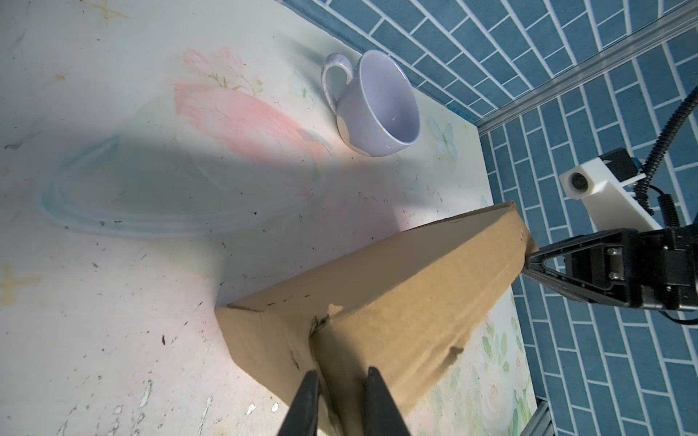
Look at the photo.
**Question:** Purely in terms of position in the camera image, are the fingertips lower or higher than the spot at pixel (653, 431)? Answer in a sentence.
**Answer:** In the camera image, the fingertips appear higher than the spot at pixel (653, 431).

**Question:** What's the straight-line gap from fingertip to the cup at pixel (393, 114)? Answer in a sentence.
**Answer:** The straight-line distance between the gripper tips and the cup is 35.3 centimeters.

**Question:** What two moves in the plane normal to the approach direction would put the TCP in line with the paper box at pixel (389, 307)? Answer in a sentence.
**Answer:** To aim the arm at the paper box, jog it 2.1 centimeters to the right and 1.3 centimeters up.

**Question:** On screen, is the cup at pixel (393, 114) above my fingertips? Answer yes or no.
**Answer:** Yes.

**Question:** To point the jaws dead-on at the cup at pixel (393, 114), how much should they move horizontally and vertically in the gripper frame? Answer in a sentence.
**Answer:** To line the gripper up with the cup at pixel (393, 114) in its own frame, it should move 7.9 centimeters to the right and 7.2 centimeters up.

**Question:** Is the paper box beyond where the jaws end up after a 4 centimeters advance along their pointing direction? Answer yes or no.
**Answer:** No.

